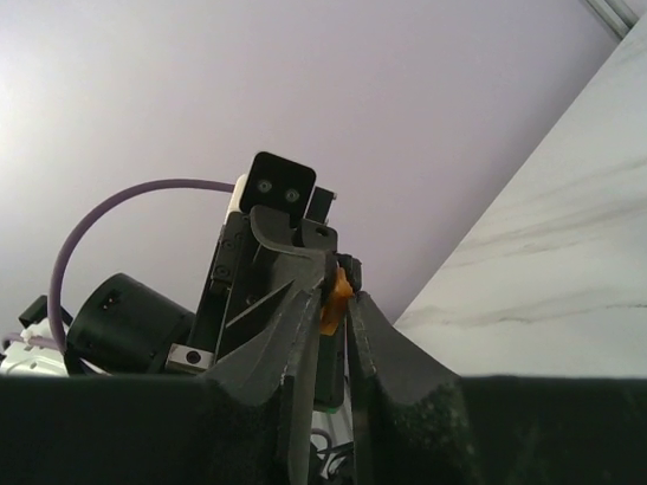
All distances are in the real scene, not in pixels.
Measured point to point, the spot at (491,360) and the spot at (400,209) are 331 mm apart.
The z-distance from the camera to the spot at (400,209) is 755 mm.
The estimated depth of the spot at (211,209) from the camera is 735 mm.
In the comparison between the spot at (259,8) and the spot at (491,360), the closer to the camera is the spot at (491,360).
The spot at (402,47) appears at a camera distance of 709 mm.
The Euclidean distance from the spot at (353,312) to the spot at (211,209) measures 646 mm.
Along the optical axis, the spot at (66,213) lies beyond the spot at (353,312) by 601 mm.
